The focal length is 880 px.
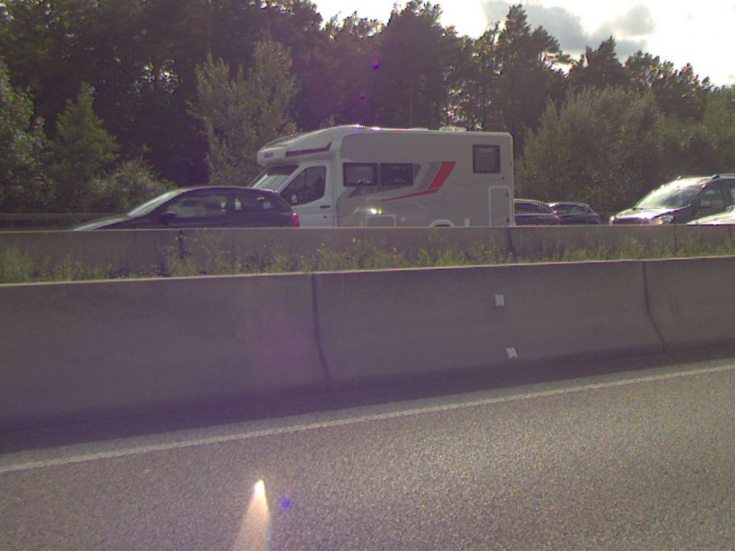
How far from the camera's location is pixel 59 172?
111ft

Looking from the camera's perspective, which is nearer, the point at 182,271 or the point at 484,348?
the point at 182,271

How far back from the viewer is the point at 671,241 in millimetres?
9690

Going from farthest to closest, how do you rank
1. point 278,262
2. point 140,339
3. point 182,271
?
1. point 278,262
2. point 182,271
3. point 140,339

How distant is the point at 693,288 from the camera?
8.74m

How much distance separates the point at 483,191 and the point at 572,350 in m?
12.9

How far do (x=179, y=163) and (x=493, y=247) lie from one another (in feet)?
170

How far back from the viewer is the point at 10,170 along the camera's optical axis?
3356 cm

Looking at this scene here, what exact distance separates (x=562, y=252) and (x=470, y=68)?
65300 mm

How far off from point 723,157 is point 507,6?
30.4m

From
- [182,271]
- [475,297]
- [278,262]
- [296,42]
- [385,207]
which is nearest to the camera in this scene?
[182,271]

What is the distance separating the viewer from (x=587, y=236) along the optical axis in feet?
31.6

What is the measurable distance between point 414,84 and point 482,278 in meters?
66.0

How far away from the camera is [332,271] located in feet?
21.5

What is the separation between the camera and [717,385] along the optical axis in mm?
6744

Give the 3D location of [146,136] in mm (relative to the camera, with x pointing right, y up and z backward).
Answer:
(-14585, 8774, -57140)

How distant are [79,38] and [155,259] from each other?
183 ft

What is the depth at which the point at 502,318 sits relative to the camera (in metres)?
7.42

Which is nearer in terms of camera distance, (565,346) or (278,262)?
(278,262)

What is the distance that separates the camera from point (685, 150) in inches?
1985

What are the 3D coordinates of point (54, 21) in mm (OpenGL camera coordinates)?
(-19057, 14777, -51981)

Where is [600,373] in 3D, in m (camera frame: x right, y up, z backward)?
(1.81, -0.72, -7.04)
